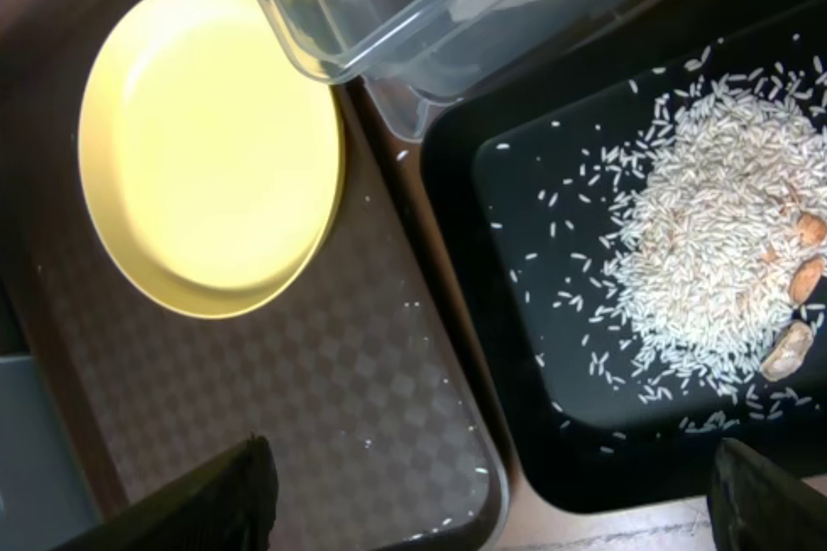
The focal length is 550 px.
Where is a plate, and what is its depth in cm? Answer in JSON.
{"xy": [212, 144], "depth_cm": 32.1}
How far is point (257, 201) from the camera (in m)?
0.316
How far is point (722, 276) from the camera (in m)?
0.241
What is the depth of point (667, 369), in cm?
25.6
